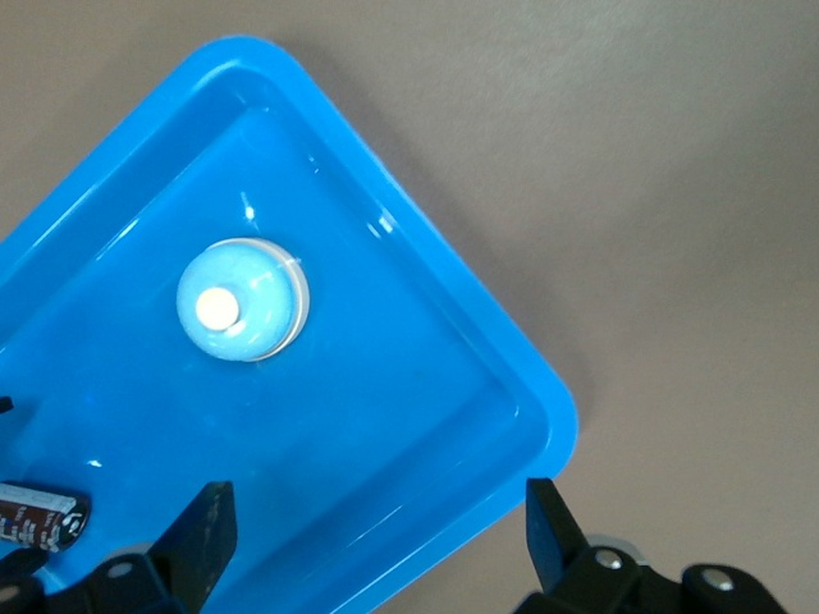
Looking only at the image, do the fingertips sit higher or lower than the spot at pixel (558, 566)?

Higher

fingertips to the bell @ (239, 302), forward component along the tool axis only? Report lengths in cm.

7.2 cm

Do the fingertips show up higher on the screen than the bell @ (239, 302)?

No

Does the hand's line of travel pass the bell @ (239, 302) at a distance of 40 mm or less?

No

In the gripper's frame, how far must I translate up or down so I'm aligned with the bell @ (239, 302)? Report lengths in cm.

Up 5.5 cm

